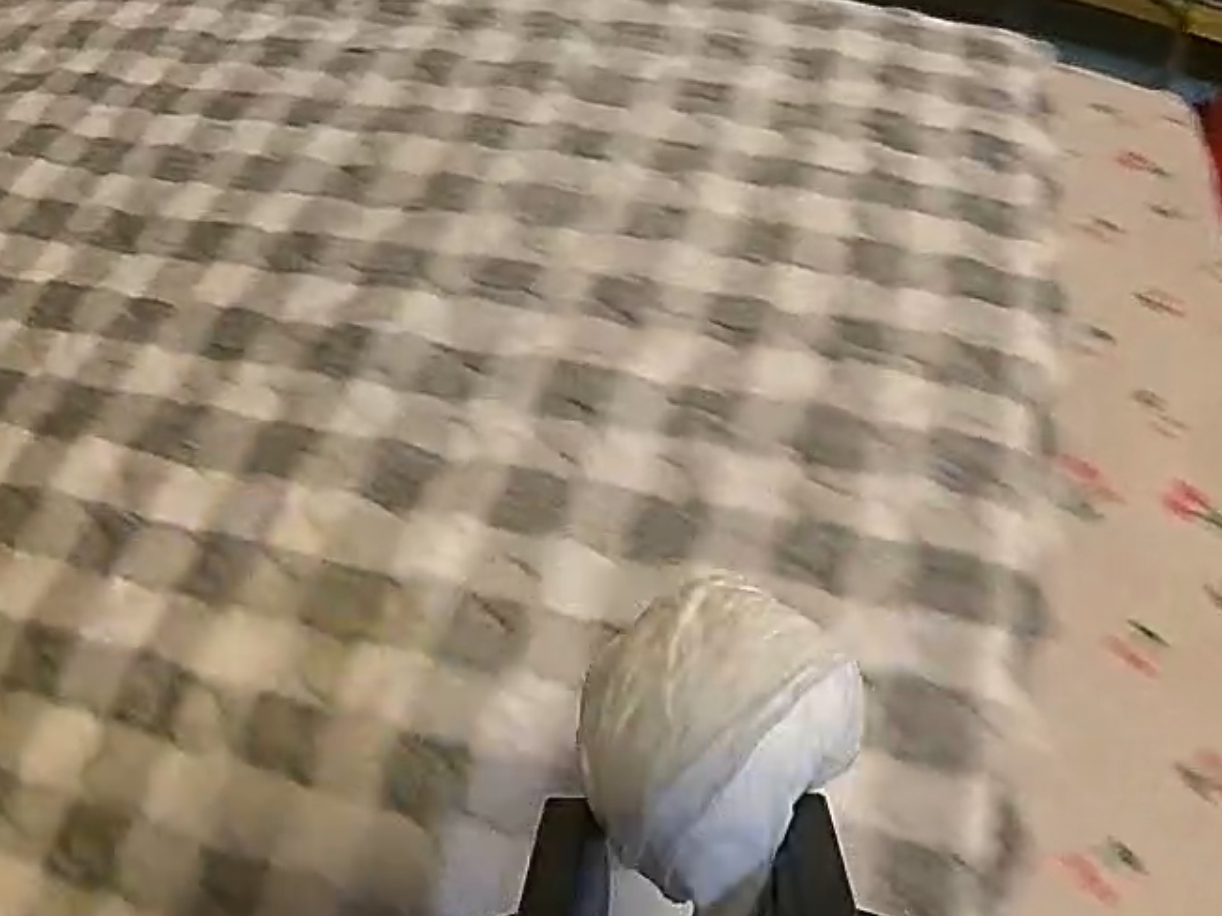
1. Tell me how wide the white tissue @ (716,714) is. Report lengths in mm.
26 mm.
